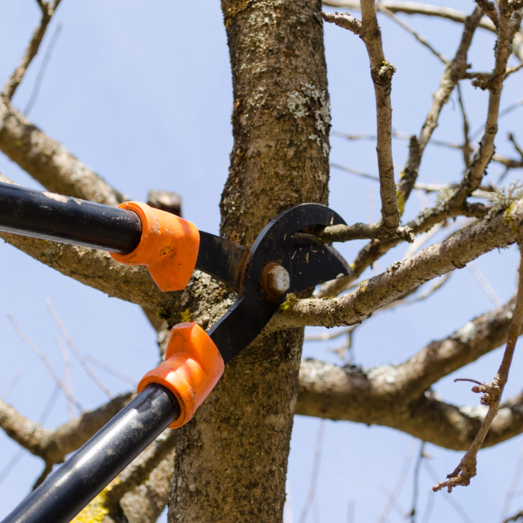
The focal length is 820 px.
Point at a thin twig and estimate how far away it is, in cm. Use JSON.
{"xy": [42, 359], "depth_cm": 107.4}
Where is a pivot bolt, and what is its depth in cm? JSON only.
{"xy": [276, 279], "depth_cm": 49.4}
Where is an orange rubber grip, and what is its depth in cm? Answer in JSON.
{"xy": [187, 369], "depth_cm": 45.6}
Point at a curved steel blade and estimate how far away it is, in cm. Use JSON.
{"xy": [255, 263], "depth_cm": 49.9}
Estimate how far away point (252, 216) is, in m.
0.548
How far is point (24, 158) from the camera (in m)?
0.910
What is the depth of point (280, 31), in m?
0.596
